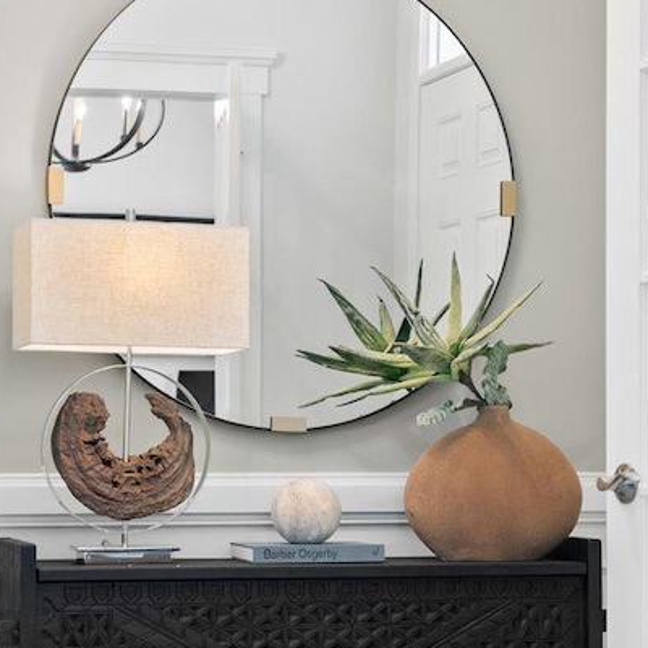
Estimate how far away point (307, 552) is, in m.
3.771
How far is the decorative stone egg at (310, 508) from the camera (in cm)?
385.4
